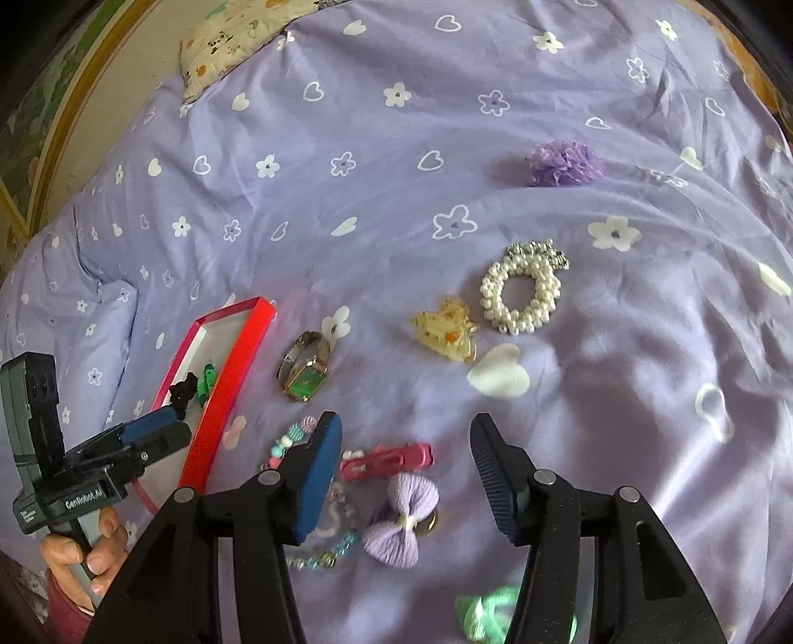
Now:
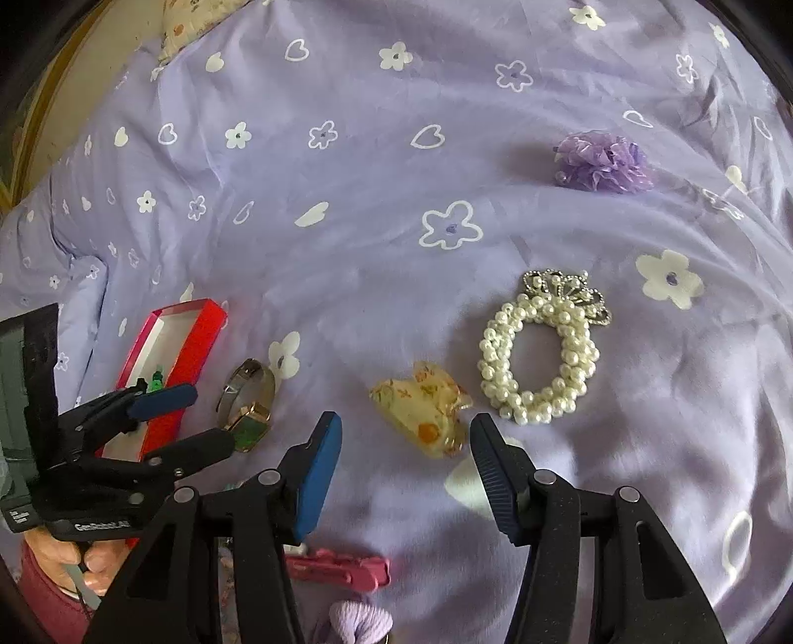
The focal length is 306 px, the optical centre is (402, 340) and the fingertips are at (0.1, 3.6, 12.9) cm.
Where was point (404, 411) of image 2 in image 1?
[434, 327]
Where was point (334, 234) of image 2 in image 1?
[365, 237]
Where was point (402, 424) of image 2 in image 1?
[433, 336]
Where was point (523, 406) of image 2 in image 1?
[513, 320]
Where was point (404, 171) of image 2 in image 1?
[415, 186]
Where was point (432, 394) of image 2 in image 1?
[452, 315]
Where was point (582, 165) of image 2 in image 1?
[546, 168]
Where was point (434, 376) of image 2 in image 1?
[452, 304]
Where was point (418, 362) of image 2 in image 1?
[440, 298]
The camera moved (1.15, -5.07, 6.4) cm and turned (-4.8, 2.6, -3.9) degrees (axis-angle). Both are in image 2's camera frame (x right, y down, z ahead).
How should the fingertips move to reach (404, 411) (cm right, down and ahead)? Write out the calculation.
Same point in image 1: (434, 327)
Lens distortion: small
Without the rotation = (434, 327) rotated by (4.8, -2.6, 3.9) degrees = (422, 303)
Disparity in y = 303 − 411 = -108 px
Pixels from centre = 303 − 340 = -37 px
Depth = (focal length × move down − pixels from centre × move ahead) ÷ disparity = (306 × (-5.07) − (-37) × 6.4) ÷ (-108) = (-1551.42 − (-236.8)) ÷ (-108) = -1314.62 ÷ (-108) = 12.2 cm
Right of the camera = (x − centre x) × depth ÷ focal length = (404 − 402) × 12.2 ÷ 306 = 0.1 cm
Down from the camera = (y − centre y) × depth ÷ focal length = (411 − 340) × 12.2 ÷ 306 = 2.8 cm
Offset = (right, down, depth) − fingertips = (0.1, 2.8, 12.2) − (0.1, 3.6, 12.9) = (0.0, -0.8, -0.7) cm
Is that point where the fingertips would close? yes
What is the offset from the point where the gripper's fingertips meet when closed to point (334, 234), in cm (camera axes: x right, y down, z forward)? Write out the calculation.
Same point in image 1: (365, 237)
Lens distortion: small
Without the rotation = (365, 237) rotated by (4.8, -2.6, 3.9) degrees = (358, 204)
Disparity in y = 204 − 234 = -30 px
Pixels from centre = 204 − 340 = -136 px
Depth = (focal length × move down − pixels from centre × move ahead) ÷ disparity = (306 × (-5.07) − (-136) × 6.4) ÷ (-30) = (-1551.42 − (-870.4)) ÷ (-30) = -681.02 ÷ (-30) = 22.7 cm
Right of the camera ≈ -5.4 cm
Down from the camera ≈ -8.4 cm
Offset = (right, down, depth) − fingertips = (-5.4, -8.4, 22.7) − (0.1, 3.6, 12.9) = (-5.5, -12.0, 9.8) cm
Is that point where the fingertips would close? no
